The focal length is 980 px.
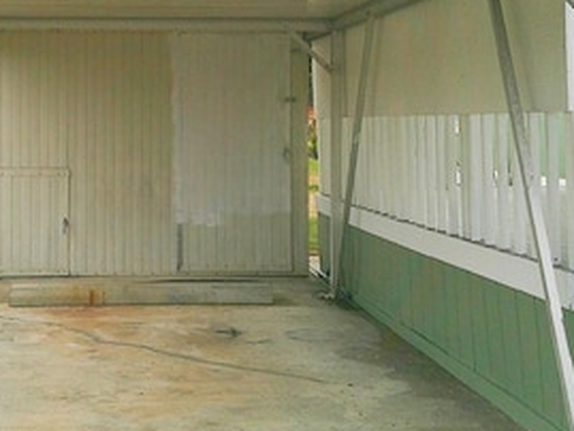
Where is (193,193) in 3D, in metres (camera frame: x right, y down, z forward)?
(-0.91, -0.22, 9.44)

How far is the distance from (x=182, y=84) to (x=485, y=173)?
448 centimetres

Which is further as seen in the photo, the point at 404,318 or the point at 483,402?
the point at 404,318

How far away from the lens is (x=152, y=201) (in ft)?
30.8

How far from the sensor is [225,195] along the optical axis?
31.1 ft

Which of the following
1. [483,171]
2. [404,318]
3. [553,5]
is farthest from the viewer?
[404,318]

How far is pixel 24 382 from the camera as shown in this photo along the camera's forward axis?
5655 mm

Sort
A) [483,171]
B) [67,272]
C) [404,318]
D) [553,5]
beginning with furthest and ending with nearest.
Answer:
[67,272]
[404,318]
[483,171]
[553,5]

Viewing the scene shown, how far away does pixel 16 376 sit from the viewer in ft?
19.0

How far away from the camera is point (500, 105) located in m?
5.48

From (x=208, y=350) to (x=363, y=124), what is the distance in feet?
8.03

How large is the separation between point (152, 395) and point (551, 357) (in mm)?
2115

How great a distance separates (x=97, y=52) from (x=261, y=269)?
265 centimetres

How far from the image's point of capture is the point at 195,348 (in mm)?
6665

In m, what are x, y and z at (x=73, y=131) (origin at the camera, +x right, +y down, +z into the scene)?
(-2.04, -0.80, 9.19)

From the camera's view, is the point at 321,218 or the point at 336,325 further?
the point at 321,218

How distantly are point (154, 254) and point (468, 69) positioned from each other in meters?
4.42

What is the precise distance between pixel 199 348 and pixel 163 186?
303cm

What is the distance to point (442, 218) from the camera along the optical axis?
6.21m

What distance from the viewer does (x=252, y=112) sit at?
951cm

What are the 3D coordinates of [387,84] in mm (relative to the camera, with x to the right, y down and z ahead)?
(750, -998, 7511)

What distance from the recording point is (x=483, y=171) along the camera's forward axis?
217 inches
